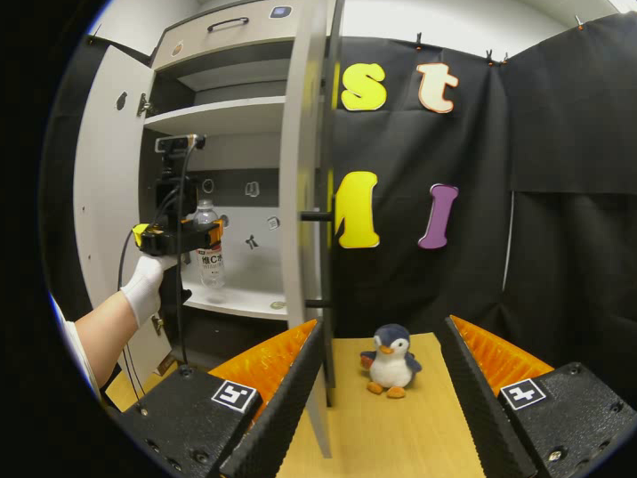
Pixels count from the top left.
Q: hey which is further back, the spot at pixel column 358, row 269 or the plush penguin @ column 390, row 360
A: the spot at pixel column 358, row 269
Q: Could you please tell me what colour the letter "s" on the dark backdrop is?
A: The letter "s" is yellow.
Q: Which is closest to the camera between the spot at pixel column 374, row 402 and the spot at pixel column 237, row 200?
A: the spot at pixel column 374, row 402
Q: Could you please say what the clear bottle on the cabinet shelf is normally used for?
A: Holding a drink.
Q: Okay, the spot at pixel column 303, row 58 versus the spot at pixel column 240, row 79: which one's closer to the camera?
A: the spot at pixel column 303, row 58
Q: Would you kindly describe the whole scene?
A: A wide-angle view shows a light wooden surface with a plush toy standing on it, in front of a black backdrop decorated with cut-out characters. On the left, a gloved hand is holding a device near a bottle in an open white cabinet. Two dark gripper jaws with orange inner pads and printed markers frame the bottom of the view.
